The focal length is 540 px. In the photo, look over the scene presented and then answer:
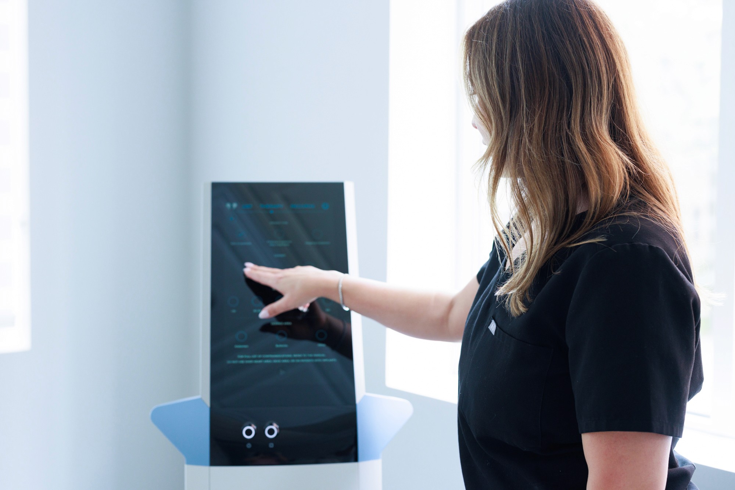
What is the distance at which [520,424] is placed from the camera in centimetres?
73

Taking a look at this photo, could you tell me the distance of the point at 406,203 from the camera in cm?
179

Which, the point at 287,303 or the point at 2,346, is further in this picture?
the point at 2,346

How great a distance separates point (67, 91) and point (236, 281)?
1158 millimetres

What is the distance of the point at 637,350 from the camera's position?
0.59 metres

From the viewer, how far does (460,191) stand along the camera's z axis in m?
1.92

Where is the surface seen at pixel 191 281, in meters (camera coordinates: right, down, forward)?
(-0.75, 0.15, 2.31)

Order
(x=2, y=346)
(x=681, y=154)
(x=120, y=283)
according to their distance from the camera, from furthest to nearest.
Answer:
(x=120, y=283)
(x=2, y=346)
(x=681, y=154)

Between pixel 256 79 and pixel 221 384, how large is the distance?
1332 mm

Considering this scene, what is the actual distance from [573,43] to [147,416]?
201cm

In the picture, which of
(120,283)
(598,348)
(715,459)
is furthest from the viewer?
(120,283)

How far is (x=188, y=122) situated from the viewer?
228 cm

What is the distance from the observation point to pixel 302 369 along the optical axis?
111 centimetres

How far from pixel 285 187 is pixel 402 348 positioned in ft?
2.81

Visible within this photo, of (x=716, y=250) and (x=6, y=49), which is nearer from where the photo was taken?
(x=716, y=250)

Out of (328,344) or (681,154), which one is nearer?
(328,344)

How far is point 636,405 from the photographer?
0.59 m

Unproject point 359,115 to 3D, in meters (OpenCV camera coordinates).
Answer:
(-0.02, -0.42, 1.76)

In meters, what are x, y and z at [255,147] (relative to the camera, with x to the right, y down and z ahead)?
(-0.43, -0.37, 2.09)

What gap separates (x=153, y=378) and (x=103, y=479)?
38 cm

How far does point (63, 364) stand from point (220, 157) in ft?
3.13

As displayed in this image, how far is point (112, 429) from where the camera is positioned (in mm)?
1983

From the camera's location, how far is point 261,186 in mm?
1159
